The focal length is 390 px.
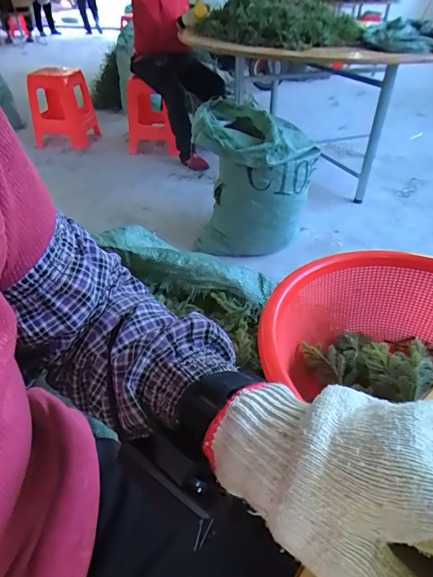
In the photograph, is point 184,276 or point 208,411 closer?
point 208,411

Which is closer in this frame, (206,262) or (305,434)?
(305,434)

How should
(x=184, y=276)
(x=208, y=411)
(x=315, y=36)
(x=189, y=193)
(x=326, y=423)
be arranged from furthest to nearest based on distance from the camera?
(x=189, y=193) > (x=315, y=36) > (x=184, y=276) > (x=208, y=411) > (x=326, y=423)

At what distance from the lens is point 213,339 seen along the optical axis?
286 millimetres

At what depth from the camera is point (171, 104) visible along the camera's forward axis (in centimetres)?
215.3

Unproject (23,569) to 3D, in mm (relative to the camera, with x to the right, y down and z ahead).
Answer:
(-130, 189, 262)

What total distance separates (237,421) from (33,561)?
189 mm

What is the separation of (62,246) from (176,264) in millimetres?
437

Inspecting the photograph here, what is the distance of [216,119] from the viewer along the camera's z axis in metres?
1.401

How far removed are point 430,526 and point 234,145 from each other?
4.192 feet

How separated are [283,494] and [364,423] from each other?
0.053 m

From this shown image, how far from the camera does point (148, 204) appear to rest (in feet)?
6.799

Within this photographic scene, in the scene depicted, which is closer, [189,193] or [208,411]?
[208,411]

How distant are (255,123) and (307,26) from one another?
50.1 centimetres

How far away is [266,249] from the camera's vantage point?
154.6 centimetres

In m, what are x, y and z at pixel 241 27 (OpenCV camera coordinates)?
(0.104, -1.107, 1.646)

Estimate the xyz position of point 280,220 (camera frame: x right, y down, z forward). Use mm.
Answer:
(241, -258, 1474)

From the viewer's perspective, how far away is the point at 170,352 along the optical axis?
26.5cm

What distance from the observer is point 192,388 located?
243 millimetres

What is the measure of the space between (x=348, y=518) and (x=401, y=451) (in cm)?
3.7

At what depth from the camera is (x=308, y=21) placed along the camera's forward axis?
4.873 ft

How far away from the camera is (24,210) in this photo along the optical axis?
0.232 meters

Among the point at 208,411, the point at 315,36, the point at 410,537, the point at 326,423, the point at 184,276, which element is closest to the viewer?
the point at 410,537
